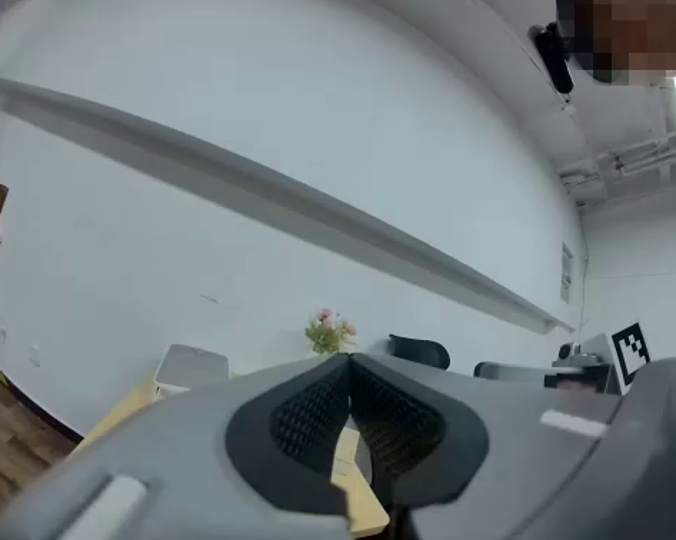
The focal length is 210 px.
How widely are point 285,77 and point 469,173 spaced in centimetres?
110.0

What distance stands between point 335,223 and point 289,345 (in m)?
0.562

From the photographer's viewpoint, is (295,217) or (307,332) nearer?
(307,332)

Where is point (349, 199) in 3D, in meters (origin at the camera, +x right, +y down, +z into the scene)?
(0.043, -0.272, 0.795)

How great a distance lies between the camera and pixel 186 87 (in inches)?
23.04

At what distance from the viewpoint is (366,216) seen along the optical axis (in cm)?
84.9

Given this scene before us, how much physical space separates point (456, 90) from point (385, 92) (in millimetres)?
722

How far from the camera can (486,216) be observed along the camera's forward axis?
108.9 cm

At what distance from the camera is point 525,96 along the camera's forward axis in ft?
3.872

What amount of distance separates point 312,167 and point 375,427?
31.89 inches

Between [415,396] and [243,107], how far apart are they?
0.976 meters

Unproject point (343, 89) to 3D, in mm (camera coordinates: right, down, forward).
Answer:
(19, -838, 804)

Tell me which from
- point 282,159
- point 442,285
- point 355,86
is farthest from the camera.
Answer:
point 442,285

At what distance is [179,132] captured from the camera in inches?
23.49

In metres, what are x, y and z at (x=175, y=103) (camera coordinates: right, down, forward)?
(-0.640, -0.621, 0.576)

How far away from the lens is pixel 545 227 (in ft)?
4.648

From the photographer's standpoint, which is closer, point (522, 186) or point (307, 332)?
point (307, 332)

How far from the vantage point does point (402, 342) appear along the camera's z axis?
3.050ft

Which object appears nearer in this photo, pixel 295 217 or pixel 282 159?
pixel 282 159

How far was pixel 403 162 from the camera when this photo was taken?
89.2 centimetres

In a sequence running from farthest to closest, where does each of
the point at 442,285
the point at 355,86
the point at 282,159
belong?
the point at 442,285, the point at 355,86, the point at 282,159

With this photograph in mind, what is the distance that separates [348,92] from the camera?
810 millimetres

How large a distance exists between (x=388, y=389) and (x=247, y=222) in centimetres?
87.7
